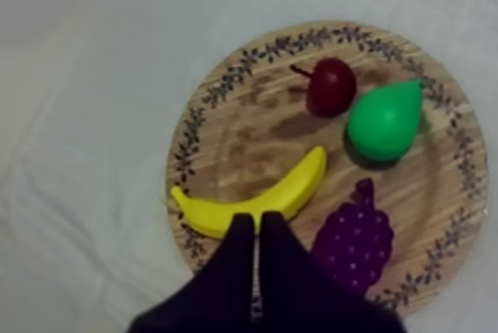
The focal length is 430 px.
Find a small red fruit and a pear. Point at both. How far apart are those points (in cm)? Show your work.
Small red fruit: pixel (329, 86), depth ≈ 40.3 cm
Pear: pixel (385, 121), depth ≈ 36.1 cm
Difference in the image plane ≈ 5.4 cm
Depth difference = 40.3 − 36.1 = 4.2 cm
Straight-line distance = √(difference in the image plane² + depth difference²) = √(5.4² + 4.2²) = 6.8 cm
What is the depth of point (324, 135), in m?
0.434
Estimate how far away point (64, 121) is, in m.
0.533
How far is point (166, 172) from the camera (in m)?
0.457
